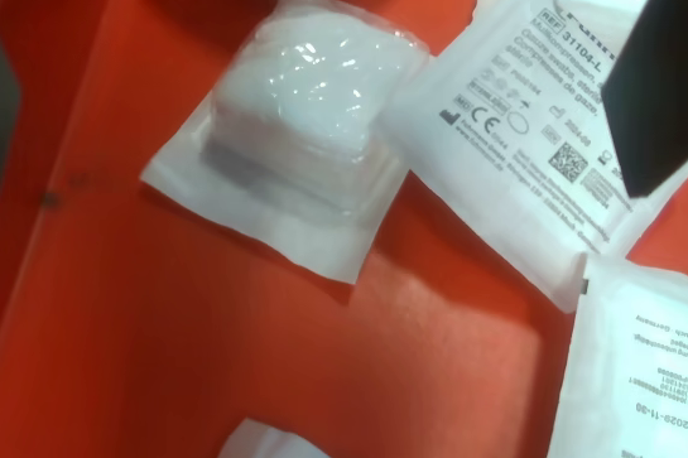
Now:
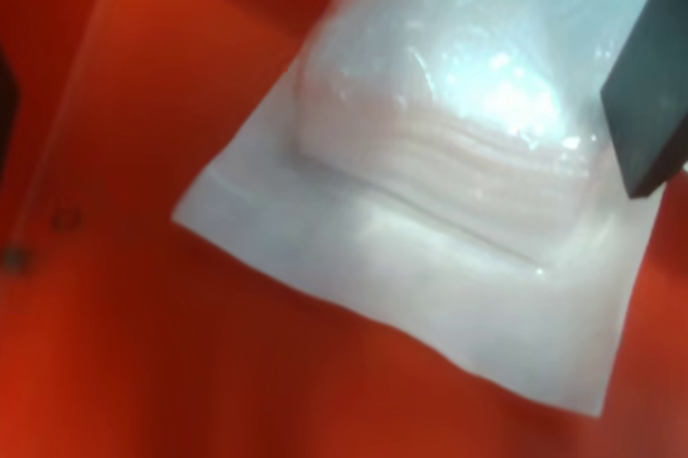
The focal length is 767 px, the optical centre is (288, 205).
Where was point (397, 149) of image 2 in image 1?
[264, 144]
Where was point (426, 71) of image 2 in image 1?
[277, 103]
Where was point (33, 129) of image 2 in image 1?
[58, 123]
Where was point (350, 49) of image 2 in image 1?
[239, 88]
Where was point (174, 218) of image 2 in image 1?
[141, 178]
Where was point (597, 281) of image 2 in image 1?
[367, 218]
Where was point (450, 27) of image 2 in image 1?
[293, 78]
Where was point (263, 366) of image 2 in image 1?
[188, 260]
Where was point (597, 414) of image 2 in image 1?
[354, 283]
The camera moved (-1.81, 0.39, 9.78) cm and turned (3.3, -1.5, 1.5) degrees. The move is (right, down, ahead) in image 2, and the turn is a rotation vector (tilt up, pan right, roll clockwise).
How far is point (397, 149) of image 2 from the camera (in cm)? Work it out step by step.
Same point in image 1: (264, 144)
Lens distortion: small
Without the rotation = (264, 144) rotated by (-3.3, 1.5, -1.5) degrees = (283, 189)
Shift in x = 283 - 397 = -114 px
Pixels from centre = 283 - 288 = -5 px
Depth = (focal length · move right - pixels from centre · move ahead) / shift = (767 · (-1.81) - (-5) · 9.78) / (-114) = (-1388.27 - (-48.9)) / (-114) = -1339.37 / (-114) = 11.7 cm
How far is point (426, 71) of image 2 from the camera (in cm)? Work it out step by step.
Same point in image 1: (277, 103)
Lens distortion: small
Without the rotation = (277, 103) rotated by (-3.3, 1.5, -1.5) degrees = (295, 148)
Shift in x = 295 - 426 = -131 px
Pixels from centre = 295 - 288 = 7 px
Depth = (focal length · move right - pixels from centre · move ahead) / shift = (767 · (-1.81) - 7 · 9.78) / (-131) = (-1388.27 - 68.46) / (-131) = -1456.73 / (-131) = 11.1 cm
